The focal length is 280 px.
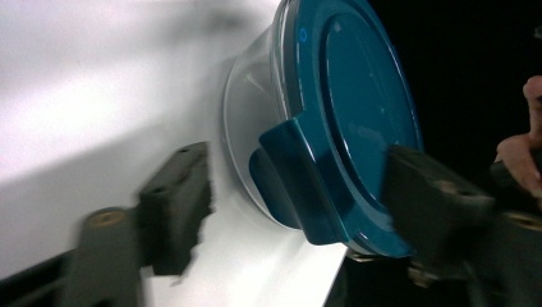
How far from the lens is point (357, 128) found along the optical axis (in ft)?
0.35

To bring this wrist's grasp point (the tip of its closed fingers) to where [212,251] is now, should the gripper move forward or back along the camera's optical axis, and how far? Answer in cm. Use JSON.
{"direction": "forward", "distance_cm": 2.3}

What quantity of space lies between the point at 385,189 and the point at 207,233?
8.6cm

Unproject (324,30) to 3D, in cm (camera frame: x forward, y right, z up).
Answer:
(10.3, 2.0, 4.6)

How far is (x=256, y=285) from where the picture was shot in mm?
151

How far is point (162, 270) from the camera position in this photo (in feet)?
0.24

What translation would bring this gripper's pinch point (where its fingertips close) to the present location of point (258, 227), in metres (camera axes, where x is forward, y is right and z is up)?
(0.048, -0.017, -0.035)

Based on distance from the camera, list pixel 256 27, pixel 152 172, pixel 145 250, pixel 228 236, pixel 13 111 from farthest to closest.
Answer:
pixel 256 27 → pixel 228 236 → pixel 152 172 → pixel 13 111 → pixel 145 250

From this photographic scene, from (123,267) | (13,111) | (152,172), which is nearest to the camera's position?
(123,267)

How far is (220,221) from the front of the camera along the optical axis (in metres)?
0.14

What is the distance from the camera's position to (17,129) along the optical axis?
92mm

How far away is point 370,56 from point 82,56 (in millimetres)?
136

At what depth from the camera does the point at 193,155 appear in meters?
0.09

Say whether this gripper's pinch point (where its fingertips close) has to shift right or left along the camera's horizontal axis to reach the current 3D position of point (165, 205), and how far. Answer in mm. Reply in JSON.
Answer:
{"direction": "left", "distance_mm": 34}

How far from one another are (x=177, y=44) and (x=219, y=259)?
0.372 feet

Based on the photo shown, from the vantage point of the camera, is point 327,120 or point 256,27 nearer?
point 327,120

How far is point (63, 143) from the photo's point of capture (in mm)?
101

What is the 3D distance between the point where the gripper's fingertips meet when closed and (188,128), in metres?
0.06

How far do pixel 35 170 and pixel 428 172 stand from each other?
12.5cm

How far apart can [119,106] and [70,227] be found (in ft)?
0.17

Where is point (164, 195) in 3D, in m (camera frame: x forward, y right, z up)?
(0.065, -0.025, -0.010)

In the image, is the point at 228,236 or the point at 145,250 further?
the point at 228,236

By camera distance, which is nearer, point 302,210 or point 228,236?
point 302,210

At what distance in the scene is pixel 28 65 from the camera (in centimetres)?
9.8

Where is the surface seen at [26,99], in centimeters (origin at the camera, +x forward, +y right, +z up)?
(9.5, -8.5, 1.9)

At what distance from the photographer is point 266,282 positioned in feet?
0.51

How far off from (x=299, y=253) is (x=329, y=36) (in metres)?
0.14
